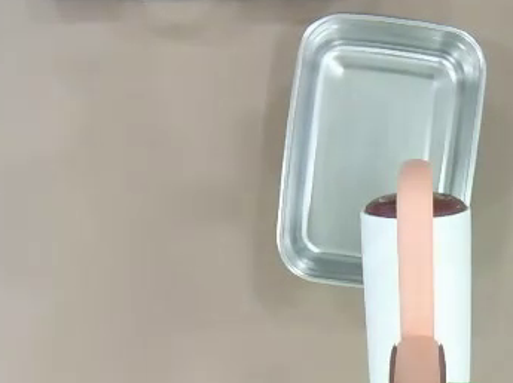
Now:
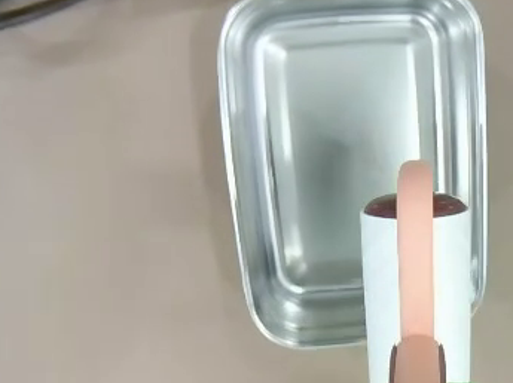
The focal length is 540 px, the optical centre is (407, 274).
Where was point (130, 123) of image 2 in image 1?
[214, 97]
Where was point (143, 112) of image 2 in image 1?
[227, 90]
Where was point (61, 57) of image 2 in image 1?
[173, 35]
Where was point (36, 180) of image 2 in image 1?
[127, 123]
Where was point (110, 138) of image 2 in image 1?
[196, 105]
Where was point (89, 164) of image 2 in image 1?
[174, 120]
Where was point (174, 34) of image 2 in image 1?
[263, 39]
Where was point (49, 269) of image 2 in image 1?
[116, 197]
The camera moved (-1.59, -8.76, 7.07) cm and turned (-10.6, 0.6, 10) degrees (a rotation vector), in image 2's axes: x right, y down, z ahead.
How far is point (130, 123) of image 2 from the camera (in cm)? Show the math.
In image 1: (214, 97)
Lens distortion: too large to triangulate
Estimated depth ~ 28.2 cm
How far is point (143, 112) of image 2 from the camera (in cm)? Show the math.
In image 1: (227, 90)
Lens distortion: too large to triangulate
Estimated depth ~ 28.1 cm
